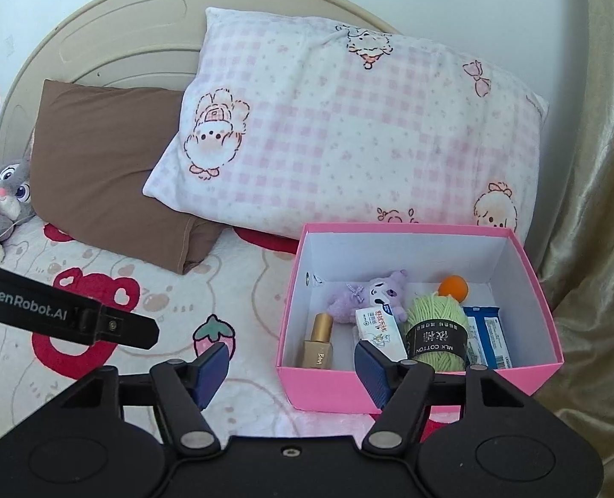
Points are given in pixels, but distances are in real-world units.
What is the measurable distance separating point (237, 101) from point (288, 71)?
91 millimetres

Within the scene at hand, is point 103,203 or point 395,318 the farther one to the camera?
point 103,203

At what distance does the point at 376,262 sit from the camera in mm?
441

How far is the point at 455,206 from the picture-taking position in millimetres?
454

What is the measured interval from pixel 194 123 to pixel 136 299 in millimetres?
302

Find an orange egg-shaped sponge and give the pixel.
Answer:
[454,287]

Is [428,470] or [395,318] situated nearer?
[428,470]

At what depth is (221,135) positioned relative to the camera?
45.4 centimetres

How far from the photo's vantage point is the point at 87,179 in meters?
0.55

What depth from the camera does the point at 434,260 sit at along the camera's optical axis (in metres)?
0.42

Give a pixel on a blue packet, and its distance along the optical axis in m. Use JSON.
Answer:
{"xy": [488, 335], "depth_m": 0.351}

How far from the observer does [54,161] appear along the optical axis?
57.0 cm

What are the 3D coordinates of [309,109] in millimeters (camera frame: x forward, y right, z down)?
(462, 6, -217)

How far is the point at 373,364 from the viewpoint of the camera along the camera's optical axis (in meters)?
0.11

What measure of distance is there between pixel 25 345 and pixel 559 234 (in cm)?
104.0

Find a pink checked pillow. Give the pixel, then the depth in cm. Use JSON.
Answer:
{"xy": [349, 122], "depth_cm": 46.4}

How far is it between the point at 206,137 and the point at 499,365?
515 millimetres

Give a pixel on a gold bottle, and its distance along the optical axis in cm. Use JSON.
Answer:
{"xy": [319, 344], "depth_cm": 35.8}

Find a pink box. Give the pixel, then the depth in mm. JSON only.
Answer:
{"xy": [330, 391], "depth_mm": 281}

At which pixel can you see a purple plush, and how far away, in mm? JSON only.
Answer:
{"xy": [373, 297], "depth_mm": 398}

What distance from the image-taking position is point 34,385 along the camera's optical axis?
323mm

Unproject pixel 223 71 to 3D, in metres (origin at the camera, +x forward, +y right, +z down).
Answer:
(0.449, -0.130, -0.292)

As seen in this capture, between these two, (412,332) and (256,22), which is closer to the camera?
(412,332)
